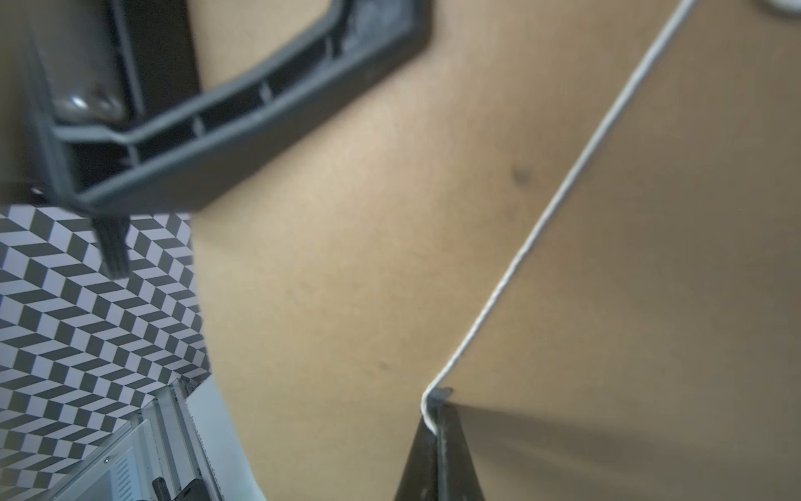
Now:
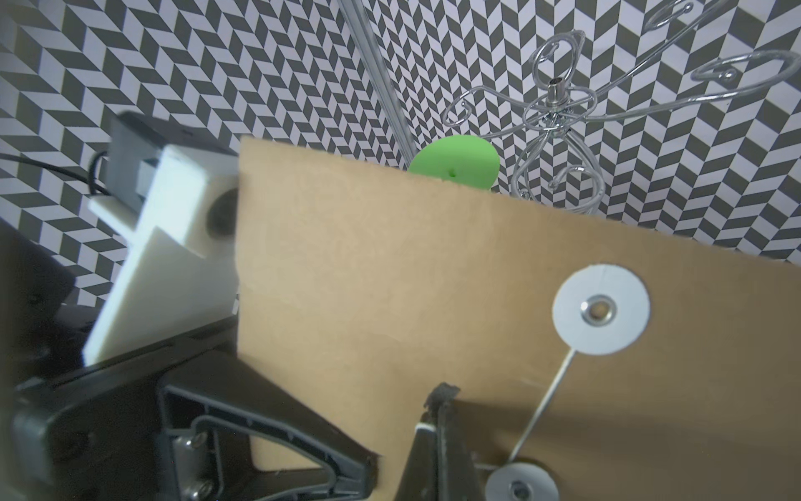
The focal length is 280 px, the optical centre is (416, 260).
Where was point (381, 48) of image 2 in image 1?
hidden
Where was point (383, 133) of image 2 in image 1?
hidden
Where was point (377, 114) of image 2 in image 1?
hidden
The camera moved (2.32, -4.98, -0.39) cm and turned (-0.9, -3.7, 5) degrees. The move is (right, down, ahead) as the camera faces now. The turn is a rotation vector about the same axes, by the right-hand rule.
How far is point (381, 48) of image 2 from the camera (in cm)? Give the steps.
In image 1: hidden, so can't triangulate
Depth by eye: about 59.3 cm
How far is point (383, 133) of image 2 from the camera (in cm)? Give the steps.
In image 1: hidden, so can't triangulate
Depth by eye: about 70.5 cm
